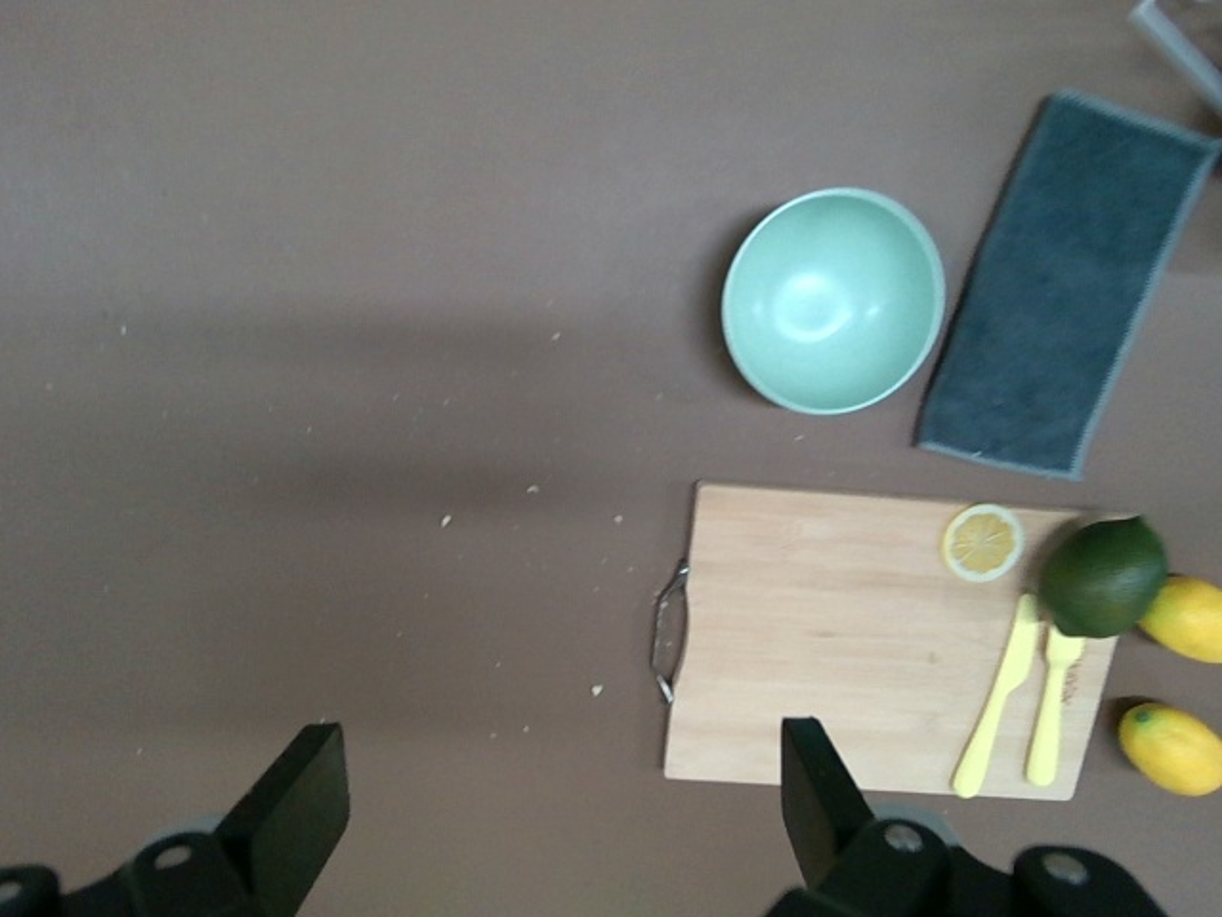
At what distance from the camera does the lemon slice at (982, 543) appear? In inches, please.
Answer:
Approximately 20.7 inches.
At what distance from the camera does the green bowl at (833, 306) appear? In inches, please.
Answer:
Approximately 19.0 inches.
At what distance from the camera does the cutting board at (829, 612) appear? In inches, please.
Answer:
Approximately 21.2 inches.
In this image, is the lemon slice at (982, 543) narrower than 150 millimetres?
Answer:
Yep.
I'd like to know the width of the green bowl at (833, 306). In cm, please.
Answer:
The green bowl at (833, 306): about 13.1 centimetres.
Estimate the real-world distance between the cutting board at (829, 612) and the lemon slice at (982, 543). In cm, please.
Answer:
Around 11.9 centimetres, point to point.
